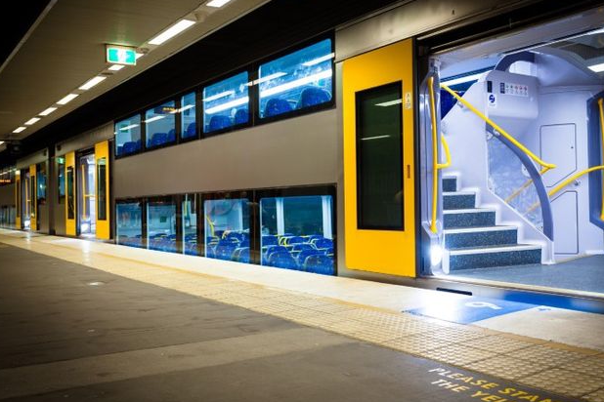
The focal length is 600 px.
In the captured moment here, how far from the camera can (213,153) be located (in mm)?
11275

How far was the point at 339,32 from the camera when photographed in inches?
318

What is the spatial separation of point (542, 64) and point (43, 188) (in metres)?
21.0

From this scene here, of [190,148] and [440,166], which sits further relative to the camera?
[190,148]

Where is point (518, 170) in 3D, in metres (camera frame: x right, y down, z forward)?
(3.69, -0.52, 10.17)

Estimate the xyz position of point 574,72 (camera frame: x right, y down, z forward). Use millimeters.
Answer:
(4190, -1978, 9166)

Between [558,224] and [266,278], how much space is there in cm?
476

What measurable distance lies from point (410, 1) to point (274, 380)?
16.2 ft

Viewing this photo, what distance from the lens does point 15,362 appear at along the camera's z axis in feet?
13.4

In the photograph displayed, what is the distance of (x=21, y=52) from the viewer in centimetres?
1028

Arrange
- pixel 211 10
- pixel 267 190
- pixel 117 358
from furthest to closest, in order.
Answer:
pixel 267 190 > pixel 211 10 > pixel 117 358

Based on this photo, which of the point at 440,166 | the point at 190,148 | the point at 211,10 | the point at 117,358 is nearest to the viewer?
the point at 117,358

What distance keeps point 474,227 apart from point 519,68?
3043 millimetres

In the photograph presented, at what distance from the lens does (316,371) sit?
369cm

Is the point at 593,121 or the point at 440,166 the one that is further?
the point at 593,121

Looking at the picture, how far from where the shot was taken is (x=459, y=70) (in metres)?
10.7

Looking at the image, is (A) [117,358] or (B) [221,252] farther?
(B) [221,252]

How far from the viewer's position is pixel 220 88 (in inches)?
443

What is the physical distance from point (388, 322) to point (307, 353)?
3.72 ft

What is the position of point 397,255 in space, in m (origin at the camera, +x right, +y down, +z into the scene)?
(1.13, 0.64, 7.12)

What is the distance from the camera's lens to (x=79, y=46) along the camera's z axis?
32.8ft

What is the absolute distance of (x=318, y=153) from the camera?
28.0 ft

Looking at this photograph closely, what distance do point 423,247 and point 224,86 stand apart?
19.0 ft
